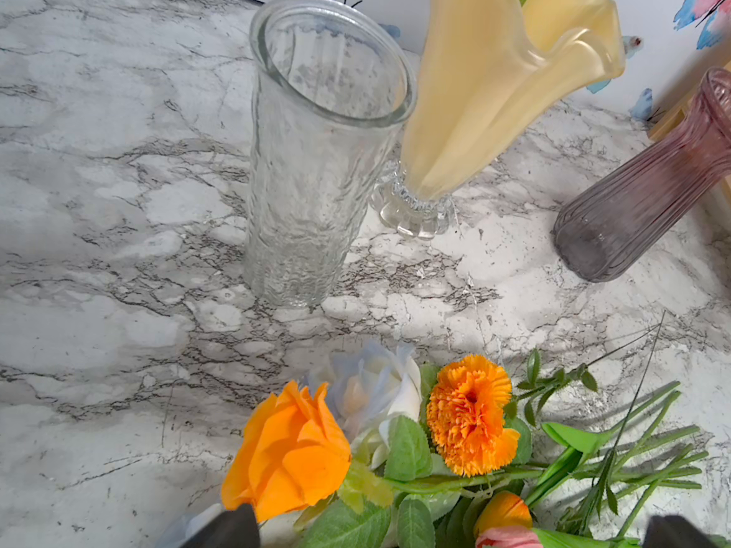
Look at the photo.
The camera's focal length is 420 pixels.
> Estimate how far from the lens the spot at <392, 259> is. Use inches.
15.9
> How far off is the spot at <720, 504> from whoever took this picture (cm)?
37.2
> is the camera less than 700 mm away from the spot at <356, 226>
yes
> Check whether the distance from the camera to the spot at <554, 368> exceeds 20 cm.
yes
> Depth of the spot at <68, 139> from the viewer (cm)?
37.8
